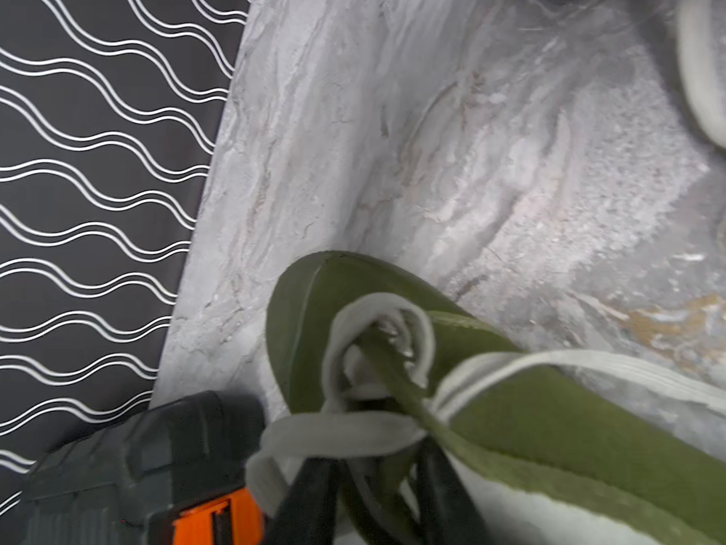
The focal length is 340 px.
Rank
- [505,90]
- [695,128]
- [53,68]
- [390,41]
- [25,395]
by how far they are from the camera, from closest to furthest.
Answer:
[695,128]
[505,90]
[390,41]
[53,68]
[25,395]

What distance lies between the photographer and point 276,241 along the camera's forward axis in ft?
0.890

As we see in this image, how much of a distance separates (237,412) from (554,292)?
19.8 cm

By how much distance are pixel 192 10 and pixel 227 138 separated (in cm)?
11.9

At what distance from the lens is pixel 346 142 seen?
0.779 ft

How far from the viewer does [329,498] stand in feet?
0.265

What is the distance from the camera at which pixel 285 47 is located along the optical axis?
300mm

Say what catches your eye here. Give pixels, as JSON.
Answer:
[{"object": "grey lace", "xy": [347, 432]}]

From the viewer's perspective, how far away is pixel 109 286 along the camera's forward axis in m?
0.350

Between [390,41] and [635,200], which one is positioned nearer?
[635,200]

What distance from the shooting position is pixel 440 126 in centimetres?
19.2

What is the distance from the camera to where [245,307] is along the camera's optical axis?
0.286 metres

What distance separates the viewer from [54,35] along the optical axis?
28.1 centimetres

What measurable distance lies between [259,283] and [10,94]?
235mm

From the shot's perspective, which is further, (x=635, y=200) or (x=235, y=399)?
(x=235, y=399)

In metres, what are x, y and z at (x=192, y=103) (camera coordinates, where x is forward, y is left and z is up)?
(0.356, 0.173, 0.162)

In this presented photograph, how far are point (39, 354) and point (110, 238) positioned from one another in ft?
0.370

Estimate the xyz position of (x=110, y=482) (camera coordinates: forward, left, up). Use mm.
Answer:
(205, 143, -112)
